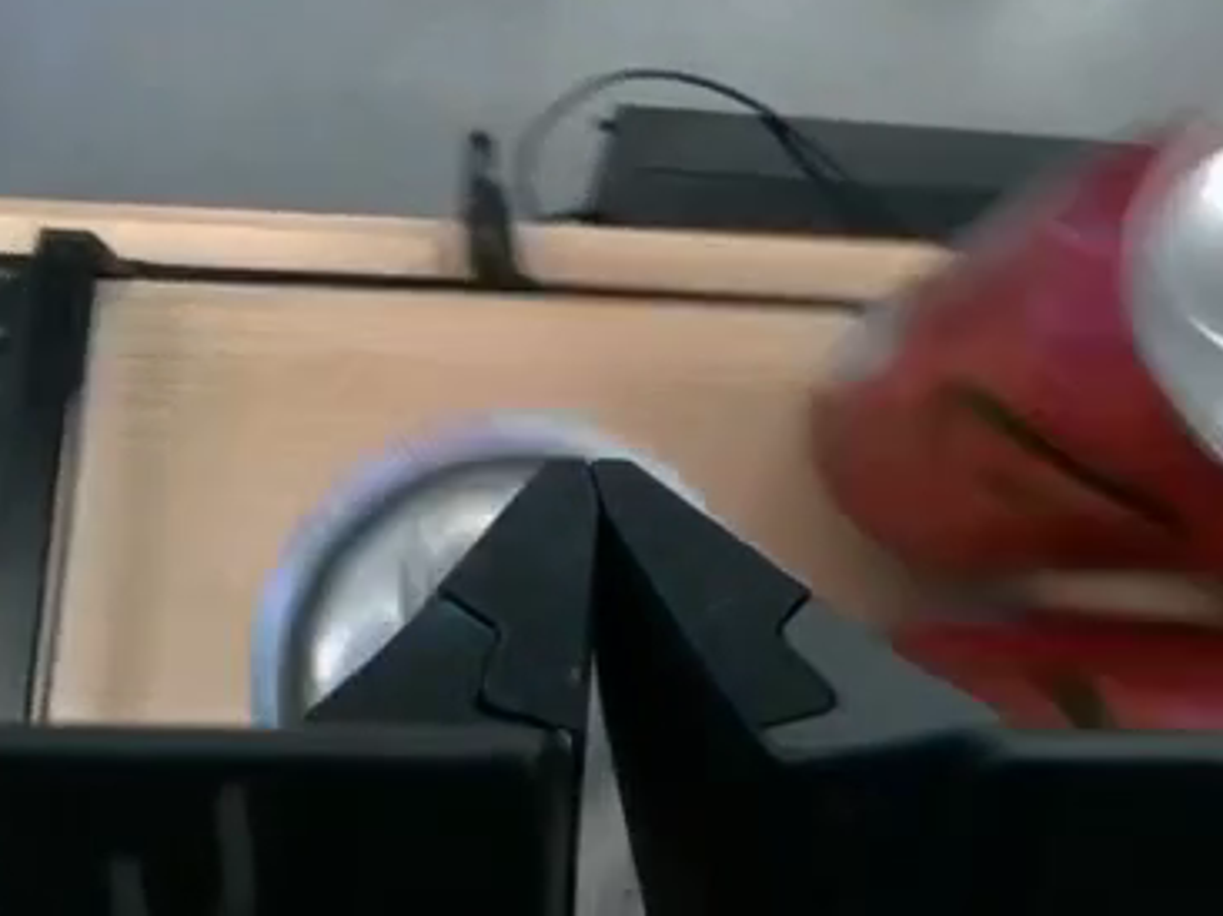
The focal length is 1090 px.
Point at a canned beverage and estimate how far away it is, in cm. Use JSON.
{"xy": [1214, 376], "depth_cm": 12.4}
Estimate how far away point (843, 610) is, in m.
0.238
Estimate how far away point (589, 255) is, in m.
0.388
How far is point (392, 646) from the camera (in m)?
0.067
